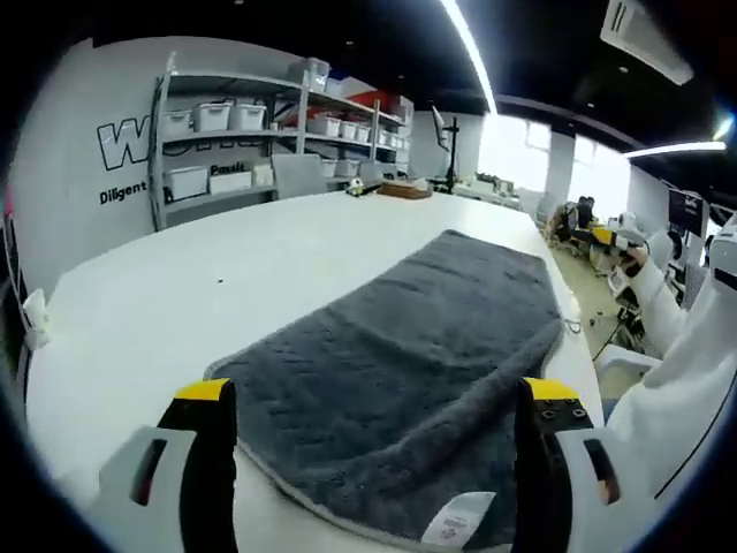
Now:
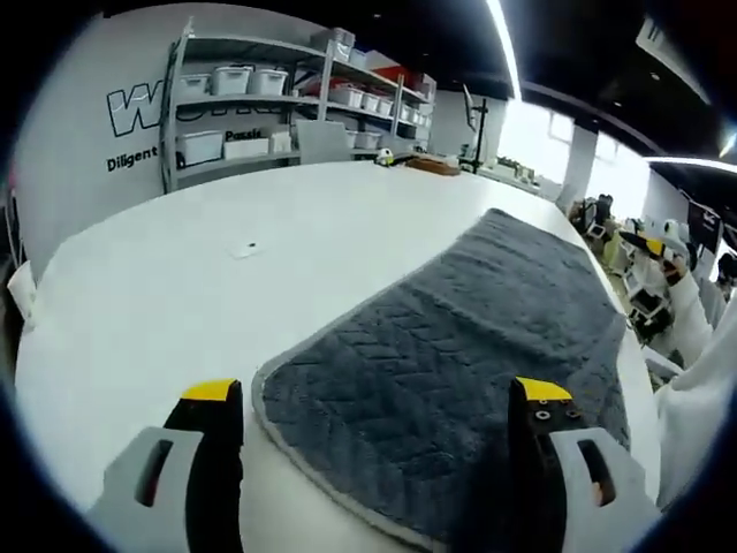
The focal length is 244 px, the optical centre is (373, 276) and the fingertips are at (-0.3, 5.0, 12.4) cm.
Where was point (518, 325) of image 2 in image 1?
[425, 339]
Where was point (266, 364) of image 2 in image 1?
[207, 370]
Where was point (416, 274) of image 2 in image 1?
[341, 299]
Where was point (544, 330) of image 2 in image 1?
[452, 341]
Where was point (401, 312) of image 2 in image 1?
[315, 330]
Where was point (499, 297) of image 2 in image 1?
[413, 314]
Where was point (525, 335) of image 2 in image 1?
[425, 347]
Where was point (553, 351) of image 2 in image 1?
[453, 360]
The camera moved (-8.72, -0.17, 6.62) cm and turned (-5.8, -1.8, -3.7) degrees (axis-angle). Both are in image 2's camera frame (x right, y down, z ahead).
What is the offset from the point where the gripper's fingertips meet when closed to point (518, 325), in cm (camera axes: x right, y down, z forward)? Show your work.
Same point in image 1: (425, 339)
Lens distortion: too large to triangulate
Estimated depth ≈ 21.7 cm
Right of the camera ≈ 15.0 cm
Down from the camera ≈ 5.1 cm
Offset = (right, down, depth) - fingertips = (15.0, 5.1, 21.7) - (-0.3, 5.0, 12.4) = (15.3, 0.1, 9.3) cm
Between the fingers? no
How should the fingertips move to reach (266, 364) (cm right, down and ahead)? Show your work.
Same point in image 1: (207, 370)
Lens distortion: too large to triangulate
Estimated depth ≈ 14.6 cm
Right of the camera ≈ -7.2 cm
Down from the camera ≈ 6.0 cm
Offset = (right, down, depth) - fingertips = (-7.2, 6.0, 14.6) - (-0.3, 5.0, 12.4) = (-6.9, 1.0, 2.2) cm
Between the fingers? no
